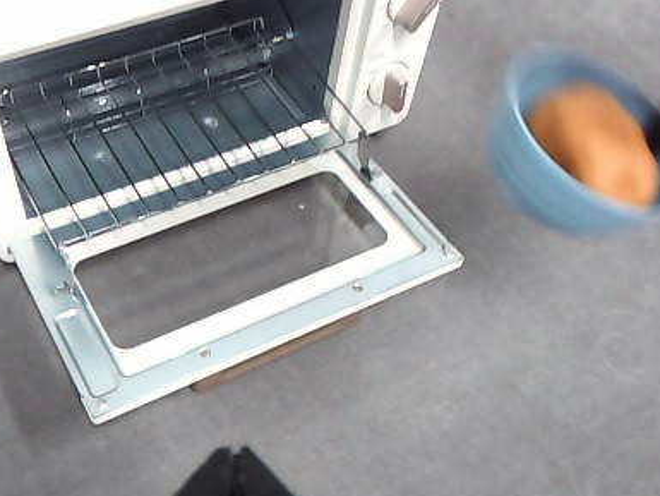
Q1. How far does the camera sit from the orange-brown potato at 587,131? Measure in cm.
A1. 44.2

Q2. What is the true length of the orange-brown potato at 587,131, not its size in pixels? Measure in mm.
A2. 87

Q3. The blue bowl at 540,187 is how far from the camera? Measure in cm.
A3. 43.9

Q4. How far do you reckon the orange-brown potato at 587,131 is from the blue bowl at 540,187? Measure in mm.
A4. 42

